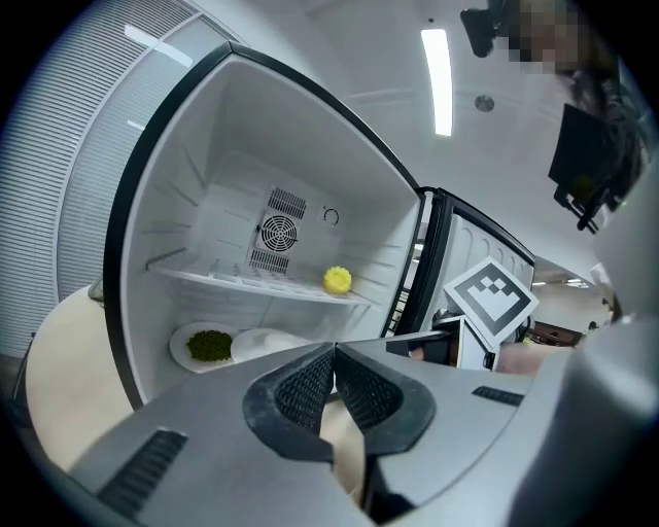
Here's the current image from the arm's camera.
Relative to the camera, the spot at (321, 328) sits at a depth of 41.7 cm.
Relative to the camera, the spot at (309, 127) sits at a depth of 17.1 cm.
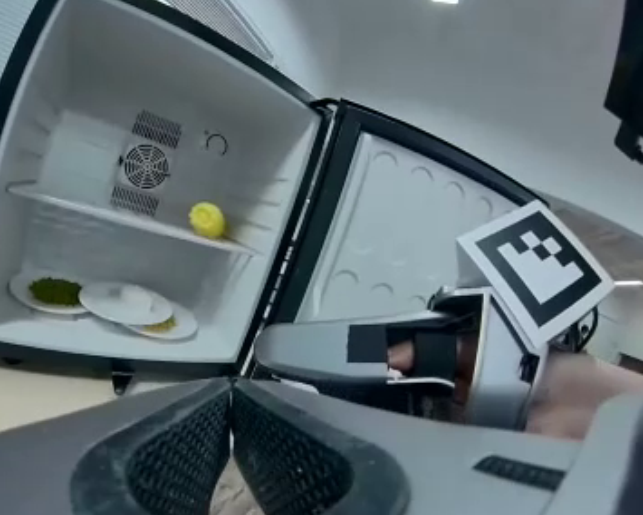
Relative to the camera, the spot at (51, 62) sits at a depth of 16.3 cm.
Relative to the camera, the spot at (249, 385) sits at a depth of 9.7 cm.
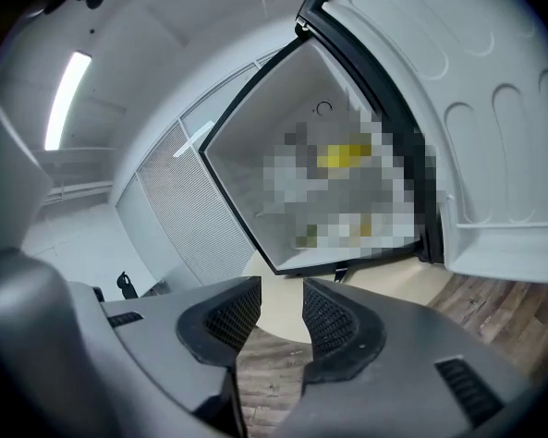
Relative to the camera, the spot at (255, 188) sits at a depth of 46.2 cm.
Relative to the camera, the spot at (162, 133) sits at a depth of 140.7 cm.
